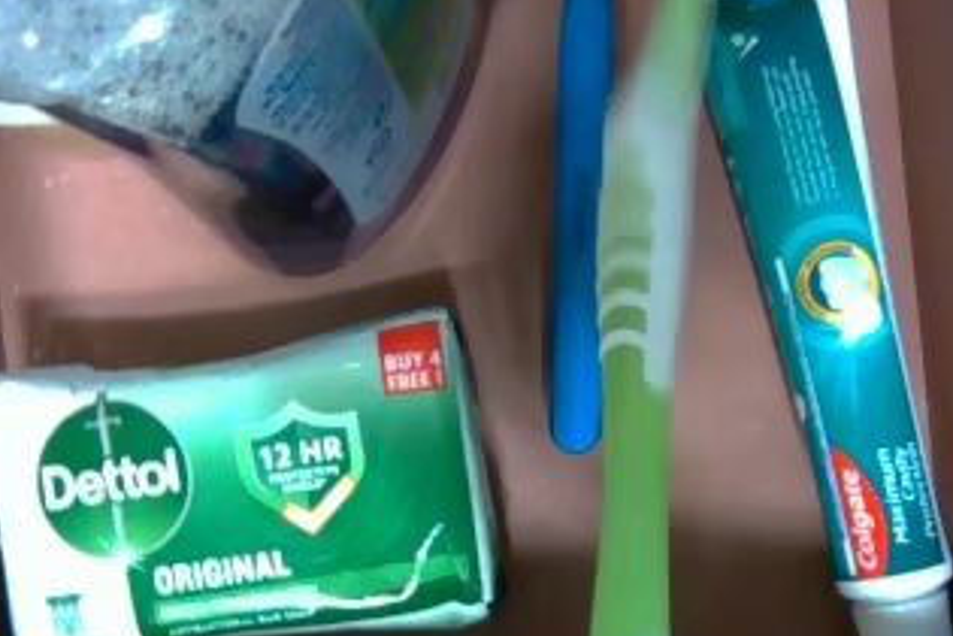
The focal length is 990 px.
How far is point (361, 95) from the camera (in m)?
0.13
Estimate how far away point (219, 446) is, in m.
0.17
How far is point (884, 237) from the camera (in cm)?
19.6
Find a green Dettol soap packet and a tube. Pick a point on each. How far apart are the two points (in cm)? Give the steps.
Green Dettol soap packet: at (246, 498), depth: about 16.6 cm
Tube: at (782, 92), depth: about 18.5 cm
Offset across the image: about 12.1 cm
Depth offset = 18.5 - 16.6 = 1.9 cm
Total distance = sqrt(offset across the image^2 + depth offset^2) = sqrt(12.1^2 + 1.9^2) = 12.2 cm
